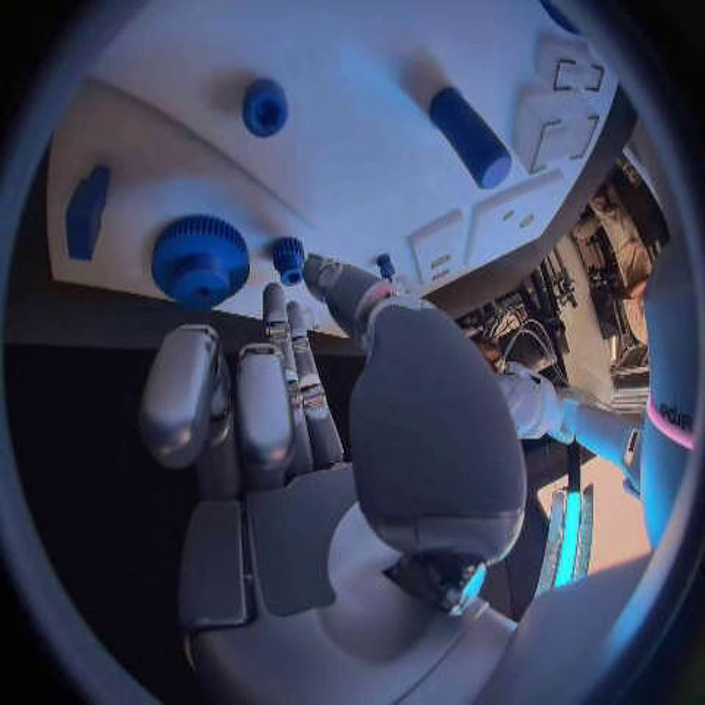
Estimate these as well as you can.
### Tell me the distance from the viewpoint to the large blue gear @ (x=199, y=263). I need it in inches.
3.3 in

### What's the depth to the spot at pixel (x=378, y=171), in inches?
3.4 in

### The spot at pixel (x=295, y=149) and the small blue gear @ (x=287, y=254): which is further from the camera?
the small blue gear @ (x=287, y=254)

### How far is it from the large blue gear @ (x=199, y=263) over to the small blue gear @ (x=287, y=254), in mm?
53 mm

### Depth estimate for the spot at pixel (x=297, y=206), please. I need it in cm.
9.2 cm

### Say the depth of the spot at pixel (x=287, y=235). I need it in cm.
11.7 cm

